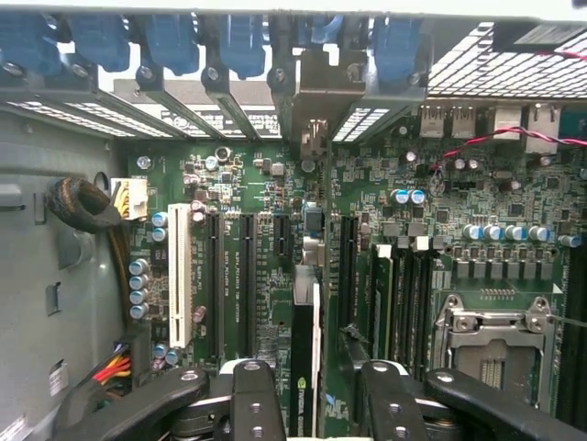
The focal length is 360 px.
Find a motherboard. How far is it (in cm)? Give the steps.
Location: (425, 261)
Opposite edges: (136, 298), (568, 258)
Apparent size = sqrt((568 - 136)^2 + (298 - 258)^2) = 434 px
Real size ≈ 26.9 cm
Distance = focal length * real size / apparent size = 360 * 26.9 / 434 = 22.3 cm
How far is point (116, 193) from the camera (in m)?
0.194
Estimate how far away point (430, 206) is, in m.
0.221
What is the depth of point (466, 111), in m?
0.200
